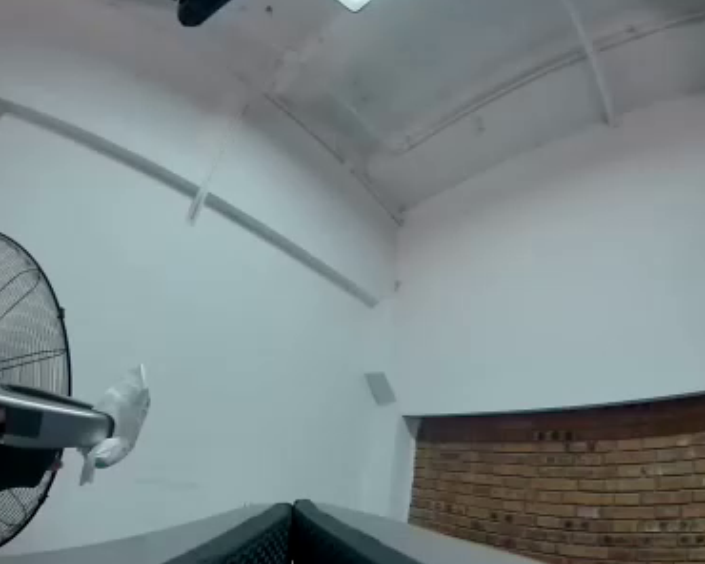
<question>how much further is point x=425, y=239 than point x=494, y=376 from the cam
(Unit: centimetres)</question>
<answer>89 cm behind.</answer>
<question>Report the depth value at point x=532, y=446. (Unit: centimetres)</question>
<answer>132 cm.</answer>
<question>200 cm — is point x=235, y=359 closer than that to the camera? Yes or no?</question>
<answer>yes</answer>
<question>Kindly provide the distance between point x=532, y=446 and point x=235, y=359. (Unit: centimetres)</question>
<answer>That's roughly 164 cm.</answer>
